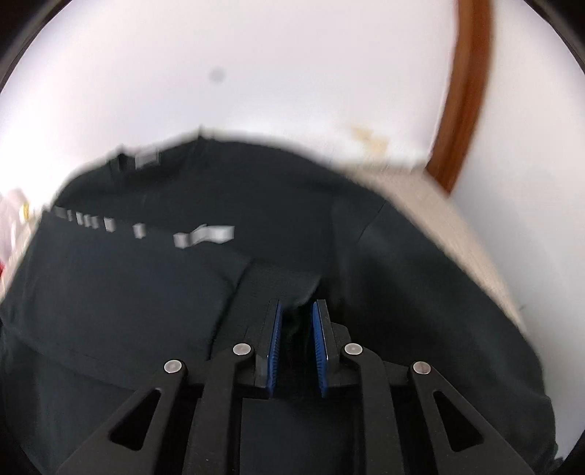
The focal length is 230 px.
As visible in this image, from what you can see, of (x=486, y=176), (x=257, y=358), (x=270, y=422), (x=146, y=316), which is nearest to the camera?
(x=257, y=358)

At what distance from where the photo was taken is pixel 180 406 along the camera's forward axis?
5.2 cm

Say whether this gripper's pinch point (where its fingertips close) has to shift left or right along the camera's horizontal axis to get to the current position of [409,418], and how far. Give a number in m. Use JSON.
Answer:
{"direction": "right", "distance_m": 0.035}

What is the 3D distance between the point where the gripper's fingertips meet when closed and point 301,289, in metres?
0.024

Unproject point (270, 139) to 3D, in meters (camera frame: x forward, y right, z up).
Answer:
(0.297, -0.037, 0.150)

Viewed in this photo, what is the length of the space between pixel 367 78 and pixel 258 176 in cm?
22.6

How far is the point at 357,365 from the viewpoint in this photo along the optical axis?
69 millimetres

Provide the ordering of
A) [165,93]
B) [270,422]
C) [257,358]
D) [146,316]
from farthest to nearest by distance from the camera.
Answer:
1. [165,93]
2. [146,316]
3. [270,422]
4. [257,358]

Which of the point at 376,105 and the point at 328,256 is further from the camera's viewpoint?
the point at 376,105

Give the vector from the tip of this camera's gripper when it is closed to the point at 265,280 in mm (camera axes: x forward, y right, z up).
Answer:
(34, -24, 11)

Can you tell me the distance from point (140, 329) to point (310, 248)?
151 mm

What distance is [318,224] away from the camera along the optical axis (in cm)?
20.4

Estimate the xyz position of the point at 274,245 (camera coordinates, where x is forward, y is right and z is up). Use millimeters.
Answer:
(188, -18, 0)

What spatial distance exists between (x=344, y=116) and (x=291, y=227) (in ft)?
0.720

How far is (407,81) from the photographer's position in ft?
0.844

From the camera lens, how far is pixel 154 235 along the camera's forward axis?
18.7 cm

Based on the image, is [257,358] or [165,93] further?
[165,93]

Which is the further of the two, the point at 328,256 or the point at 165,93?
the point at 165,93

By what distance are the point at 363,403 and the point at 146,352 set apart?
0.144 m

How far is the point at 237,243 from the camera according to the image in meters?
0.189

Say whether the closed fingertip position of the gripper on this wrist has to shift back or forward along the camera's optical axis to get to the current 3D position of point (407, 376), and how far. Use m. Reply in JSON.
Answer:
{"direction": "back", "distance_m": 0.065}

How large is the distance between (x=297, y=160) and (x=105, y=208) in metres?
0.250

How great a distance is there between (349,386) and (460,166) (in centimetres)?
40.5

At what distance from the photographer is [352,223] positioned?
0.193 meters

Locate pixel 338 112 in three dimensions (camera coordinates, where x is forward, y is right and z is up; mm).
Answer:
(295, 62, 200)

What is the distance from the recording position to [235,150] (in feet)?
0.809

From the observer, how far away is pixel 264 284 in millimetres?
160
